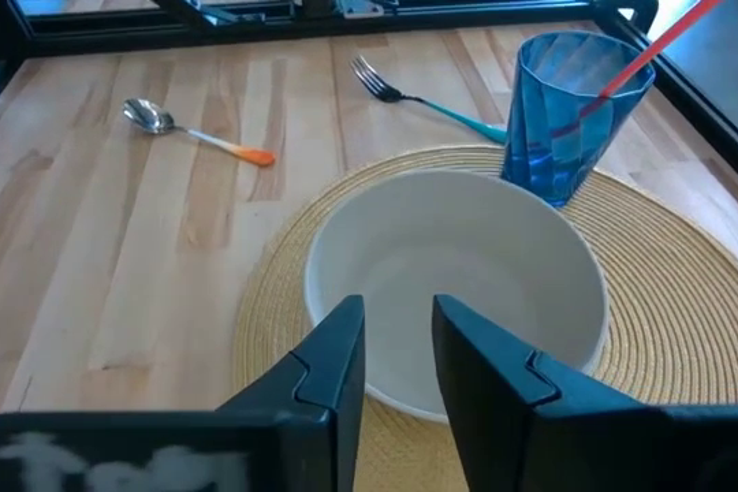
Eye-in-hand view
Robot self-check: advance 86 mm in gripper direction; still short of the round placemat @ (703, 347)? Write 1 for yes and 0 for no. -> 1
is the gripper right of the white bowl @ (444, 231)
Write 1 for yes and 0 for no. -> 0
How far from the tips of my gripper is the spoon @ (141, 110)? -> around 424 mm
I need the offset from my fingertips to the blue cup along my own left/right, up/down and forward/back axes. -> right 123 mm, up 27 mm, forward 213 mm
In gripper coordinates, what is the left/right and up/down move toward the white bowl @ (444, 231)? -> right 47 mm, down 50 mm
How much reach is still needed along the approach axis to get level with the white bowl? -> around 212 mm
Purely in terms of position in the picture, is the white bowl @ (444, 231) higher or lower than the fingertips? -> higher
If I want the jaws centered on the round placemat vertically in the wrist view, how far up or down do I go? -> down 109 mm
